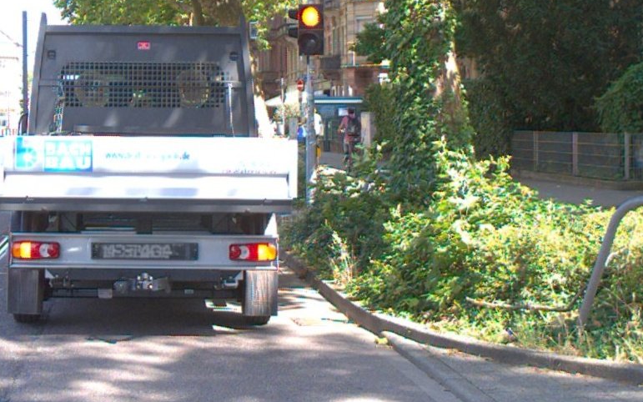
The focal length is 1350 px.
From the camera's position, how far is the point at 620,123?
27.2 metres

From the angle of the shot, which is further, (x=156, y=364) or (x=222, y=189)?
(x=222, y=189)

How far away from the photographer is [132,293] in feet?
34.1

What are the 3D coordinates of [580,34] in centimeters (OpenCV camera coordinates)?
(533, -332, 2878)

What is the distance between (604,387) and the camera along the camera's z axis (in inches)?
310

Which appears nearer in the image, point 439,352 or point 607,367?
point 607,367

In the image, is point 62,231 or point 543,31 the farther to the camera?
point 543,31

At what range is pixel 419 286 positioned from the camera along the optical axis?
34.8ft

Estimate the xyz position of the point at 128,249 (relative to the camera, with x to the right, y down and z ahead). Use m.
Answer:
(-1.37, 0.34, 9.56)

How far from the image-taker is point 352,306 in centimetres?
1130

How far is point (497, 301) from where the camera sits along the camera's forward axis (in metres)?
9.53

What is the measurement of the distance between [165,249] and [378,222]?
14.0 feet

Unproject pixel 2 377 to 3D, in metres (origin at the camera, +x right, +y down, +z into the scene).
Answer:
(-2.06, 1.10, 8.65)

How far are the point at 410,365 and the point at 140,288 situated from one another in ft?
6.24

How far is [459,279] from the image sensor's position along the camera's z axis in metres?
9.99

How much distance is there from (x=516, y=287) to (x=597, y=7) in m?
20.7

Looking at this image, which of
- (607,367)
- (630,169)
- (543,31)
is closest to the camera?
(607,367)

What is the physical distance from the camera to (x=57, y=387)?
25.5 ft

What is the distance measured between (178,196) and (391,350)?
5.77ft

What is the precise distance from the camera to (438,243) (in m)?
10.1

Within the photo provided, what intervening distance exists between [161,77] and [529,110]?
2133 centimetres

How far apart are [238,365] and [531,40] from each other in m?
22.5

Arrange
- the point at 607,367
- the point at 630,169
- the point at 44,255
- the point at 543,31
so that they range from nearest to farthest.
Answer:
1. the point at 607,367
2. the point at 44,255
3. the point at 630,169
4. the point at 543,31
